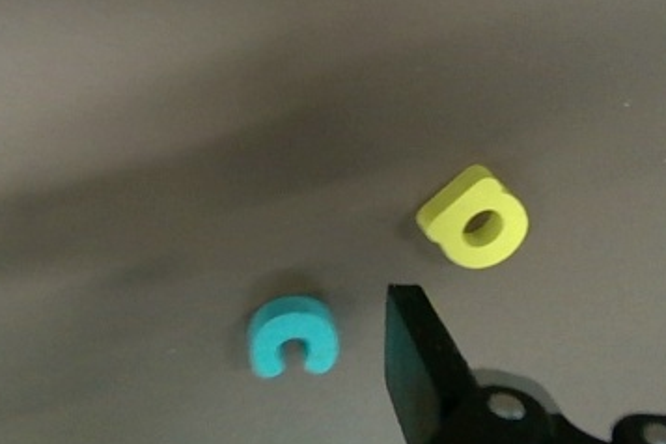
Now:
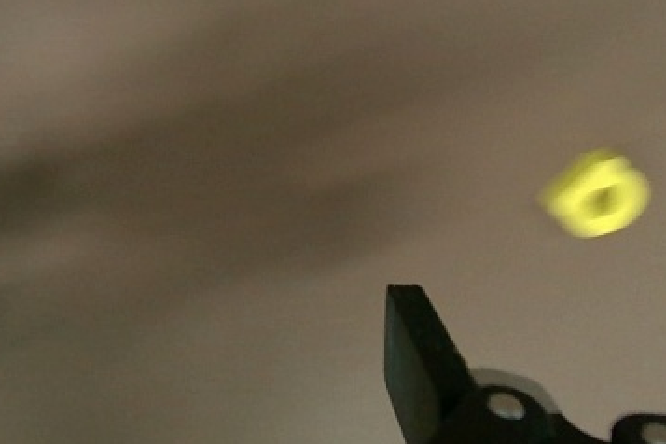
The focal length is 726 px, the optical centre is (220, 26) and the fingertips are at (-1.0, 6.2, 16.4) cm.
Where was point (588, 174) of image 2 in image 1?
[467, 193]
